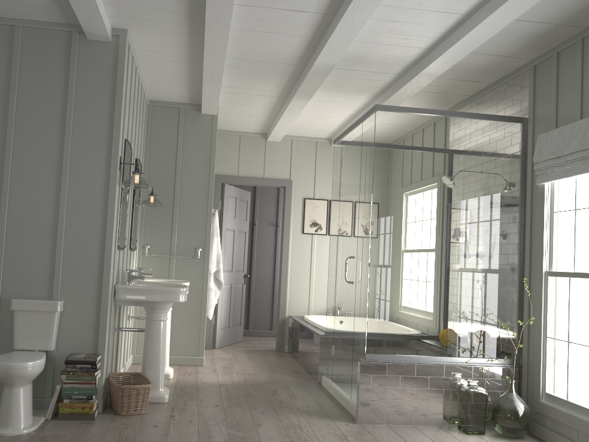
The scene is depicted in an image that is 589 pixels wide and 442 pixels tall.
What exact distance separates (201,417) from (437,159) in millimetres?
2595

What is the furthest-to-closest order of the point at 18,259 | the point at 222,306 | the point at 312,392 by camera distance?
the point at 222,306 → the point at 312,392 → the point at 18,259

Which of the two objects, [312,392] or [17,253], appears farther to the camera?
[312,392]

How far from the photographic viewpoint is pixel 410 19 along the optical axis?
3.59m

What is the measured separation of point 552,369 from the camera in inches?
149

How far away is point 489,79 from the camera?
4677 millimetres

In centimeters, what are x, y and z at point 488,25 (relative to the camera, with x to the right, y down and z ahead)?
(121, -122, 344)

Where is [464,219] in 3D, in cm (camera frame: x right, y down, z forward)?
(129, -1, 414)

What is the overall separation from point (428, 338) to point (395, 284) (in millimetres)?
473

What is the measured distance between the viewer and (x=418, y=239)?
4.06 m

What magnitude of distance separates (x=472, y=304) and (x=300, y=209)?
3.13m

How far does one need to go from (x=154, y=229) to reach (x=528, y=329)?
11.8 ft

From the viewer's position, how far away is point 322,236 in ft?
22.6

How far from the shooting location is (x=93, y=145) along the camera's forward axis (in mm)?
3752

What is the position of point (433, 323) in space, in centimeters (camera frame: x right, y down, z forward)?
(103, 77, 404)

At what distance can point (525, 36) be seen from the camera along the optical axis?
3815 mm

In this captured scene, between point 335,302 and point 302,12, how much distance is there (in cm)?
250

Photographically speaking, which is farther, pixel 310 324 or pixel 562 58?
pixel 310 324

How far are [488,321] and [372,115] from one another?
70.8 inches

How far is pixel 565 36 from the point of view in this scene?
3803mm

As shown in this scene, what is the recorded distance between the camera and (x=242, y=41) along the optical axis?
3.99m

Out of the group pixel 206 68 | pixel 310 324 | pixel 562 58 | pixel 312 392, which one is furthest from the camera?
pixel 310 324

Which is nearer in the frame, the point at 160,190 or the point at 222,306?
the point at 160,190
